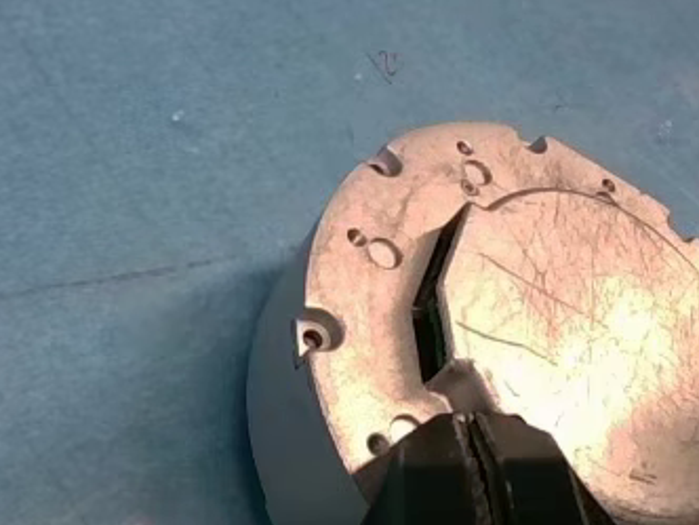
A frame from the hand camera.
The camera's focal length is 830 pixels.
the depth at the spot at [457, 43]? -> 22 cm from the camera.
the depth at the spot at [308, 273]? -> 11 cm from the camera.
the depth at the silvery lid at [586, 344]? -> 12 cm from the camera.
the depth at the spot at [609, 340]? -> 12 cm from the camera.
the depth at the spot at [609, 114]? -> 24 cm from the camera.
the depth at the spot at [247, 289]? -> 15 cm from the camera.
